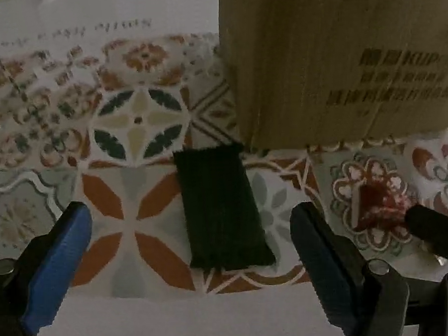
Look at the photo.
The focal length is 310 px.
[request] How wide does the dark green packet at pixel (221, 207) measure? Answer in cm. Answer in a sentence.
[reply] The dark green packet at pixel (221, 207) is approximately 4.7cm in width.
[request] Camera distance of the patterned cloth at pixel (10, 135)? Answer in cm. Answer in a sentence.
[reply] The depth of the patterned cloth at pixel (10, 135) is 25.5cm.
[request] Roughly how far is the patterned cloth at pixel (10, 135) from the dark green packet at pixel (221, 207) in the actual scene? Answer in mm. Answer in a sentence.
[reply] The actual distance between the patterned cloth at pixel (10, 135) and the dark green packet at pixel (221, 207) is close to 206mm.
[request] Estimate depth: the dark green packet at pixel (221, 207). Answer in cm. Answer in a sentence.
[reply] The z-distance from the camera to the dark green packet at pixel (221, 207) is 19.2cm.
